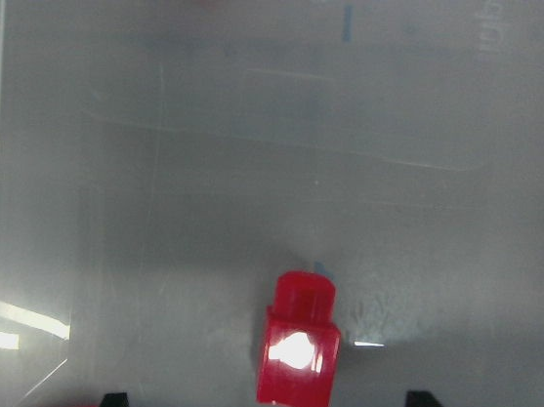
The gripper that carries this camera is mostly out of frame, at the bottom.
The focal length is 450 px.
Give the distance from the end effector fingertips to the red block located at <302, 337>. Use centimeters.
4.0 cm

